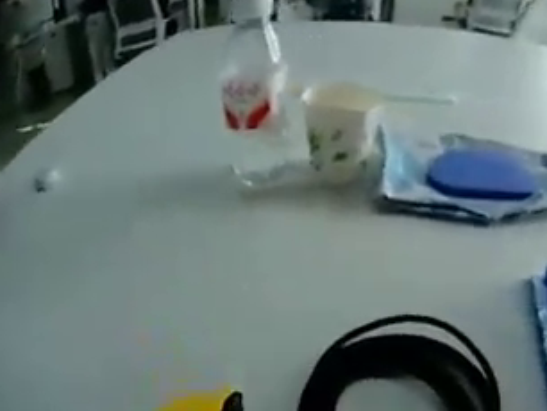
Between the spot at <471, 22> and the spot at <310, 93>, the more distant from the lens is the spot at <471, 22>.
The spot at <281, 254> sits 29.4cm from the camera.
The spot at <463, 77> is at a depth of 58.2cm.
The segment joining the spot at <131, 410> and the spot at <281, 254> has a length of 16.2cm.
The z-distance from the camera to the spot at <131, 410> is 20.8cm.
